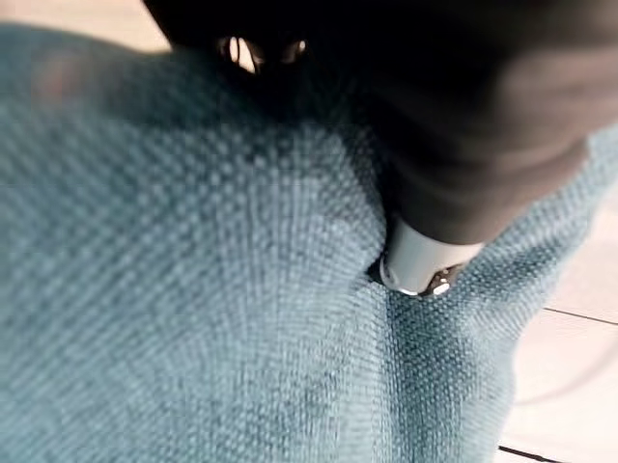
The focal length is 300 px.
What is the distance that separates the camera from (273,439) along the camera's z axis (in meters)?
0.082

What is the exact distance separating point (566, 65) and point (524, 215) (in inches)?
1.98

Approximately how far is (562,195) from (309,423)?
93mm

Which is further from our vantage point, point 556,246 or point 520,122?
point 556,246

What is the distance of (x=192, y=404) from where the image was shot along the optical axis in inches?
2.83

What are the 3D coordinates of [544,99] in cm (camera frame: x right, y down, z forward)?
(3.3, -2.2, 4.4)

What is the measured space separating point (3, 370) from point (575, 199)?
13.4cm

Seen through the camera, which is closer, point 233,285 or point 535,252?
point 233,285

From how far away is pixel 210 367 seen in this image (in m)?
0.069

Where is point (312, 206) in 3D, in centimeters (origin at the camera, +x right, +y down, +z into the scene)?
(-0.1, -0.9, 6.1)

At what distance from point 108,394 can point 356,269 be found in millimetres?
60

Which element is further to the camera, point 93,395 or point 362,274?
point 362,274

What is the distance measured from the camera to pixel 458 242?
70 millimetres

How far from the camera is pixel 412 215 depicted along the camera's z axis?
6.9 cm

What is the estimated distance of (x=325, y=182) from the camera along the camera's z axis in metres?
0.061

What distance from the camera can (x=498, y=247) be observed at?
0.087 metres

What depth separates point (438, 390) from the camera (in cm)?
9.8
